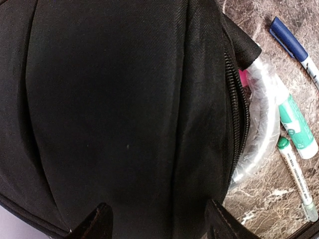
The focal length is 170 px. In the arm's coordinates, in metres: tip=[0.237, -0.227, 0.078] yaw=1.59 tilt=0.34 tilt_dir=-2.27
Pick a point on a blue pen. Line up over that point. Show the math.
Blue pen: at (291, 42)
Where the gripper would land: (159, 210)
Gap right in the image ≈ 0.098 m
Gap up in the image ≈ 0.110 m
Image right, in the arm's axes = (cos(yaw), sin(yaw)) = (cos(1.59), sin(1.59)) = (-0.019, 1.000)
Image up, in the arm's axes = (-sin(yaw), cos(yaw)) = (-1.000, -0.019)
Move = gap right * image right + gap up * image up = 0.098 * (-0.019, 1.000) + 0.110 * (-1.000, -0.019) = (-0.112, 0.096) m
Goal = tip + move = (0.237, -0.227) + (-0.112, 0.096) = (0.125, -0.131) m
Length of the move = sqrt((-0.112)^2 + 0.096^2) = 0.148 m
Lined up already (within 0.02 m)? 0.148 >= 0.02, so no
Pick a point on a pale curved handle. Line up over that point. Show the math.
Pale curved handle: at (259, 134)
Where the gripper would land: (159, 210)
Gap right in the image ≈ 0.063 m
Gap up in the image ≈ 0.040 m
Image right, in the arm's axes = (cos(yaw), sin(yaw)) = (cos(1.59), sin(1.59)) = (-0.019, 1.000)
Image up, in the arm's axes = (-sin(yaw), cos(yaw)) = (-1.000, -0.019)
Move = gap right * image right + gap up * image up = 0.063 * (-0.019, 1.000) + 0.040 * (-1.000, -0.019) = (-0.041, 0.062) m
Goal = tip + move = (0.237, -0.227) + (-0.041, 0.062) = (0.196, -0.165) m
Length of the move = sqrt((-0.041)^2 + 0.062^2) = 0.074 m
Lined up already (within 0.02 m)? 0.074 >= 0.02, so no
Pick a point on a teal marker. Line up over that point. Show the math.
Teal marker: at (296, 124)
Where the gripper would land: (159, 210)
Gap right in the image ≈ 0.100 m
Gap up in the image ≈ 0.045 m
Image right, in the arm's axes = (cos(yaw), sin(yaw)) = (cos(1.59), sin(1.59)) = (-0.019, 1.000)
Image up, in the arm's axes = (-sin(yaw), cos(yaw)) = (-1.000, -0.019)
Move = gap right * image right + gap up * image up = 0.100 * (-0.019, 1.000) + 0.045 * (-1.000, -0.019) = (-0.047, 0.099) m
Goal = tip + move = (0.237, -0.227) + (-0.047, 0.099) = (0.190, -0.128) m
Length of the move = sqrt((-0.047)^2 + 0.099^2) = 0.110 m
Lined up already (within 0.02 m)? 0.110 >= 0.02, so no
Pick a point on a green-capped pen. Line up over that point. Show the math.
Green-capped pen: at (295, 174)
Where the gripper would land: (159, 210)
Gap right in the image ≈ 0.116 m
Gap up in the image ≈ -0.003 m
Image right, in the arm's axes = (cos(yaw), sin(yaw)) = (cos(1.59), sin(1.59)) = (-0.019, 1.000)
Image up, in the arm's axes = (-sin(yaw), cos(yaw)) = (-1.000, -0.019)
Move = gap right * image right + gap up * image up = 0.116 * (-0.019, 1.000) + (-0.003) * (-1.000, -0.019) = (0.001, 0.116) m
Goal = tip + move = (0.237, -0.227) + (0.001, 0.116) = (0.238, -0.111) m
Length of the move = sqrt(0.001^2 + 0.116^2) = 0.116 m
Lined up already (within 0.02 m)? 0.116 >= 0.02, so no
